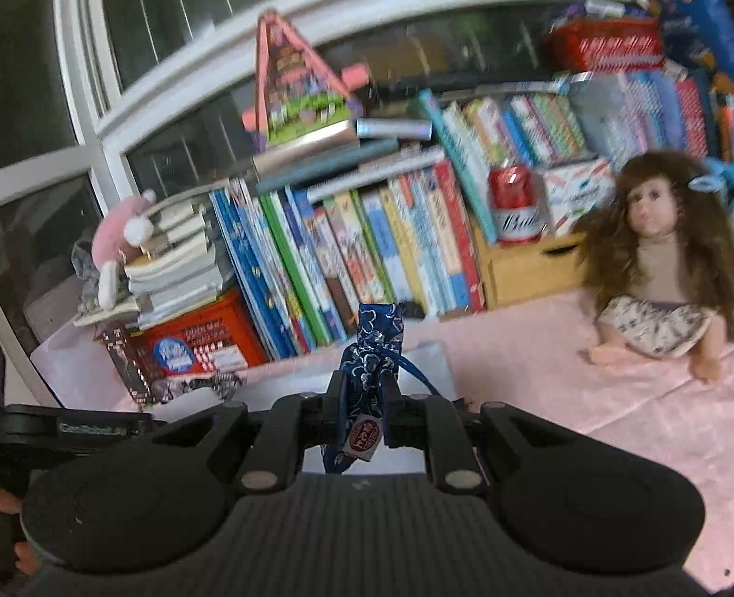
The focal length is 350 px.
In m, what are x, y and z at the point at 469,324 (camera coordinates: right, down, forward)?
(0.149, 0.037, 0.495)

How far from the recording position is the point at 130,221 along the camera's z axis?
1.603ft

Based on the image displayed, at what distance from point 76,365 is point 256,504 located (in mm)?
748

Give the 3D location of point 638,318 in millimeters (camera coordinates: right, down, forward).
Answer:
(314, 24, 314)

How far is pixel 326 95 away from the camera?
0.478 m

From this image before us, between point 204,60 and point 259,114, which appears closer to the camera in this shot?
point 259,114

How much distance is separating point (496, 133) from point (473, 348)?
0.314 meters

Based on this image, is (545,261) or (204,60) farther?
(204,60)

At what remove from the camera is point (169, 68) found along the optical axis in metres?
0.540

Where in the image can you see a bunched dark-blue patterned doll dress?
(379, 334)

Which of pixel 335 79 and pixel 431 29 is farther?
pixel 431 29

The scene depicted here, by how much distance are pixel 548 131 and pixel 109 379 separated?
948mm

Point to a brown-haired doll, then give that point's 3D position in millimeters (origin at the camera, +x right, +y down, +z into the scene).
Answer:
(658, 269), at (330, -32, 294)

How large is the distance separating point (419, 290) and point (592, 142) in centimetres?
37.3

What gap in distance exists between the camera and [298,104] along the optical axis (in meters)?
0.489

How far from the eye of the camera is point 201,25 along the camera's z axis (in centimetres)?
57.6

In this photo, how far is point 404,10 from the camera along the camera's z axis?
1.544 ft

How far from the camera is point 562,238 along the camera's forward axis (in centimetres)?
44.6

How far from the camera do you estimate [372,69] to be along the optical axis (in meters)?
0.583
